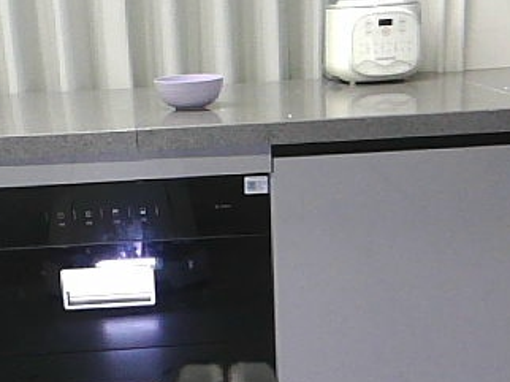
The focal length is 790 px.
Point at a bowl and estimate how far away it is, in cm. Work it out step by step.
Location: (184, 91)
Opposite edges: (157, 91), (219, 91)
Size in pixels = 219 - 157 = 62 px
Physical size ≈ 11.4 cm
Depth = focal length · physical size / size in pixels = 790 · 11.4 / 62 = 145.3 cm
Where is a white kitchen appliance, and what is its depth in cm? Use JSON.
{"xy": [374, 11], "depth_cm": 165.9}
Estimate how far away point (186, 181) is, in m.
1.332
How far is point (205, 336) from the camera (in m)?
1.418
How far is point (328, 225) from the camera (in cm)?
135.6
